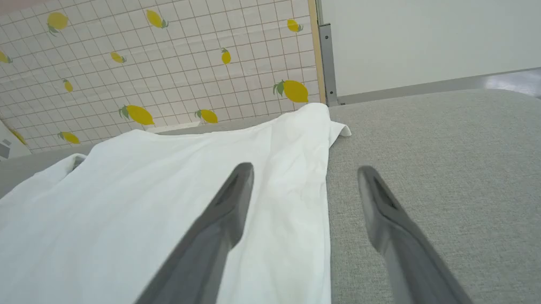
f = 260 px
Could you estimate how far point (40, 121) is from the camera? 107.9 cm.
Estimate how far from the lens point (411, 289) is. 6.1 cm.
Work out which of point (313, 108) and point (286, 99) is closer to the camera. Point (313, 108).
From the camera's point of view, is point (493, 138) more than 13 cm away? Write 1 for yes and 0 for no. 1
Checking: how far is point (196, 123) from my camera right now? 101.4 cm.
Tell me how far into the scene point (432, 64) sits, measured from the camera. 96.7 cm.
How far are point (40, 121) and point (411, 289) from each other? 139.2 cm.
